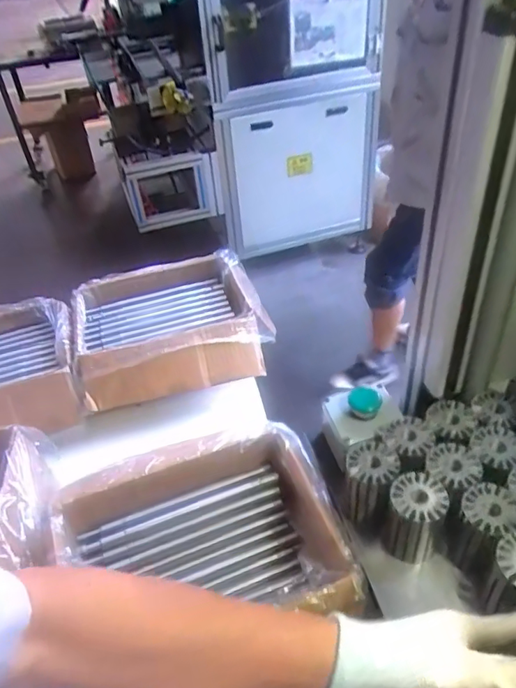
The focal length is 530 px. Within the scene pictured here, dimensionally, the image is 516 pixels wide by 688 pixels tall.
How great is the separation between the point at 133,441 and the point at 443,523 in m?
0.48

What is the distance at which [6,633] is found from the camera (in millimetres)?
296

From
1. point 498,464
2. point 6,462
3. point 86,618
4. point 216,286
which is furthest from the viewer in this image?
point 216,286

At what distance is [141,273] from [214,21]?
1973 mm

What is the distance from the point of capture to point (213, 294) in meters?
0.97

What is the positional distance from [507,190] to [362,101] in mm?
2271

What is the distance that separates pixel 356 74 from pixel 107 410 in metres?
2.20

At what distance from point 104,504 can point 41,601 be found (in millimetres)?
306

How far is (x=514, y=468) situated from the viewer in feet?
1.72

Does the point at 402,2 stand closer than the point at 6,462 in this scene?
No

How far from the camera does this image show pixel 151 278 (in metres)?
1.01

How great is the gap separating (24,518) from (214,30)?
2539 millimetres

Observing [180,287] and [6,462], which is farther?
[180,287]

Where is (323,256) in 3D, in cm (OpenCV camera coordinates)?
(34.0, -45.7, 276.8)

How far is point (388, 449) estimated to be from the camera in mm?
553

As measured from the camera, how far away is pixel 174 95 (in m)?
1.79

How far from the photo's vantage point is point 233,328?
2.800 feet

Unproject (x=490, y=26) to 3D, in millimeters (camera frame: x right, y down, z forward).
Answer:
(173, -235, 394)

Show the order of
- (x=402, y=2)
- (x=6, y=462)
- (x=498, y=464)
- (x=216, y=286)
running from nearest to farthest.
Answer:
(x=498, y=464) < (x=6, y=462) < (x=216, y=286) < (x=402, y=2)

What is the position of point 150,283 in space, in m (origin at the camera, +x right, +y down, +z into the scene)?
(-0.207, -0.116, 1.021)

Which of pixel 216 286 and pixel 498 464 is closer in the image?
pixel 498 464

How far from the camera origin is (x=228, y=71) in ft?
8.38

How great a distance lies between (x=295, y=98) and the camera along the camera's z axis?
2.38 m
